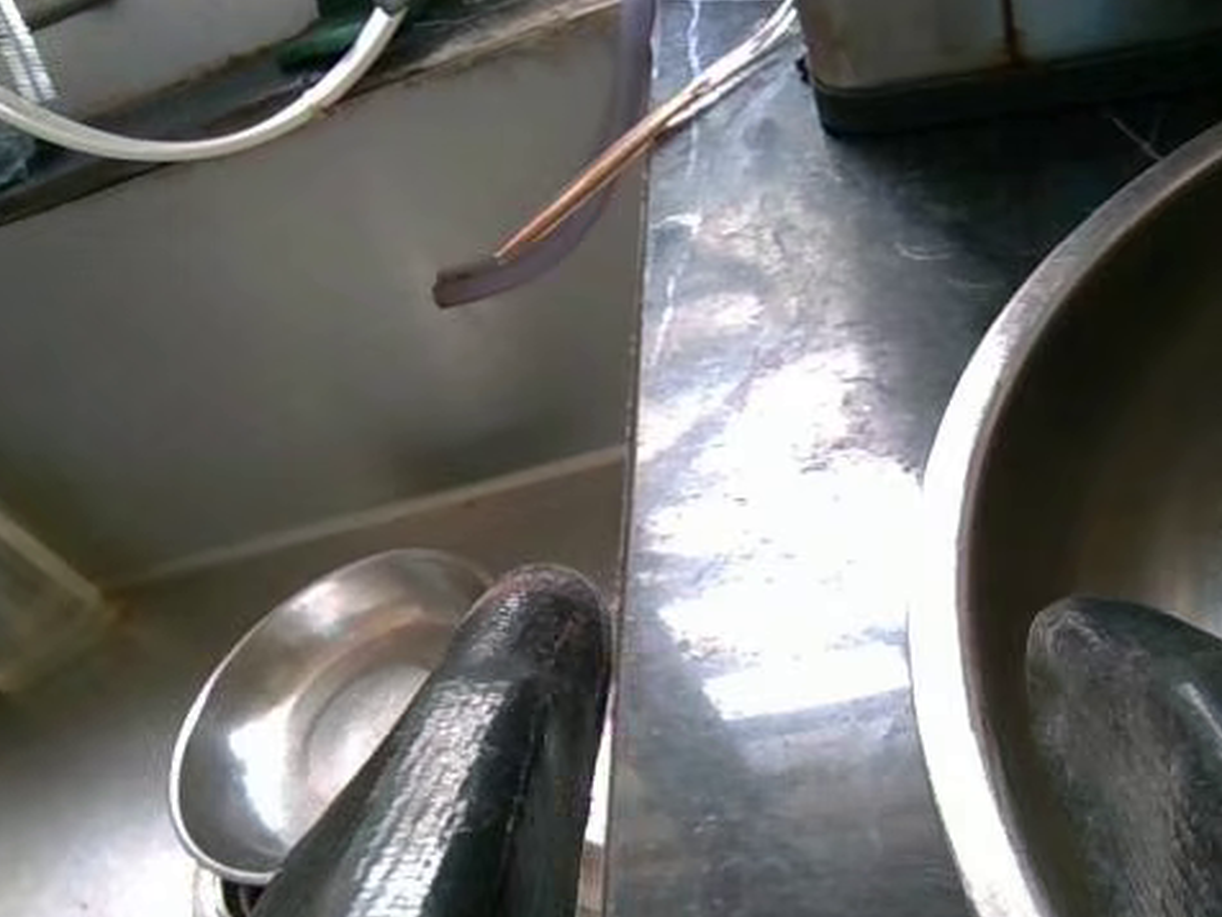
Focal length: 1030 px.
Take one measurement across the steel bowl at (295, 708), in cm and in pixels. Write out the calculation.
Real size ≈ 17.4 cm
Edge pixels: (186, 845), (422, 550)
Size in pixels = √((422 - 186)² + (845 - 550)²) = 378 px
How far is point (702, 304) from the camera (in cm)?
22.6
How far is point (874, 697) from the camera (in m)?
0.146
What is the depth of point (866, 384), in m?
0.190
